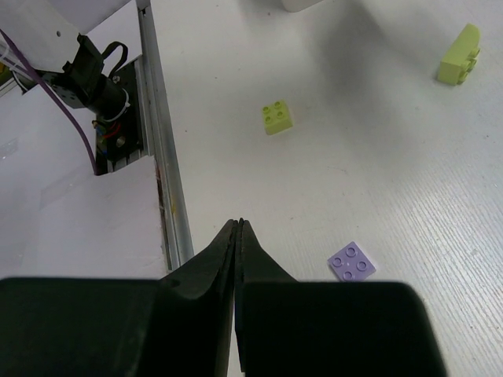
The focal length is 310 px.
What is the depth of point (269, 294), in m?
0.032
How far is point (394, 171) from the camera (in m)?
0.319
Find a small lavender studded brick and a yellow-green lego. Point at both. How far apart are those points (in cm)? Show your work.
Small lavender studded brick: at (350, 263), depth ~ 29.0 cm
Yellow-green lego: at (458, 62), depth ~ 29.7 cm
Offset across the image ~ 22.2 cm
Depth offset = 29.7 - 29.0 = 0.7 cm
Straight-line distance = sqrt(offset across the image**2 + depth offset**2) = sqrt(22.2**2 + 0.7**2) = 22.2 cm
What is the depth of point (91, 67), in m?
0.449
